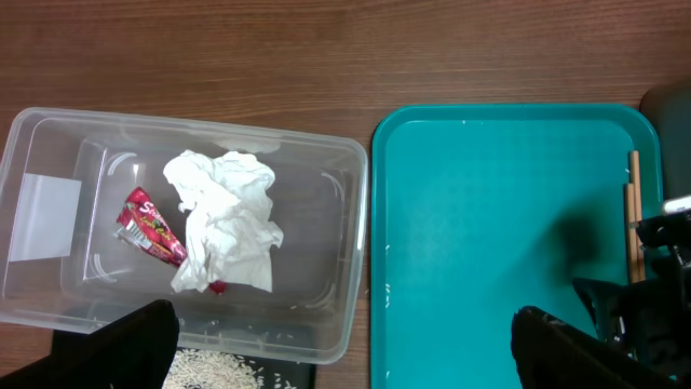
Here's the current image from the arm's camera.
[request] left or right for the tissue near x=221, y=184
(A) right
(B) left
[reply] B
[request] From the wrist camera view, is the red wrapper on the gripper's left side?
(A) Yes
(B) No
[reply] A
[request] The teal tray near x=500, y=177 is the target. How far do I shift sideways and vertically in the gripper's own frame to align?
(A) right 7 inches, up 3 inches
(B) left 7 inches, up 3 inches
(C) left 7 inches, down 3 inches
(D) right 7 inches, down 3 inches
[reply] D
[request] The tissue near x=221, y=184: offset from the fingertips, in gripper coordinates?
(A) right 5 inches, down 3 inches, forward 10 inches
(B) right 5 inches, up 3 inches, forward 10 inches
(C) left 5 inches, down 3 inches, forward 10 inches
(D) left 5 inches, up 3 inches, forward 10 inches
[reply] C
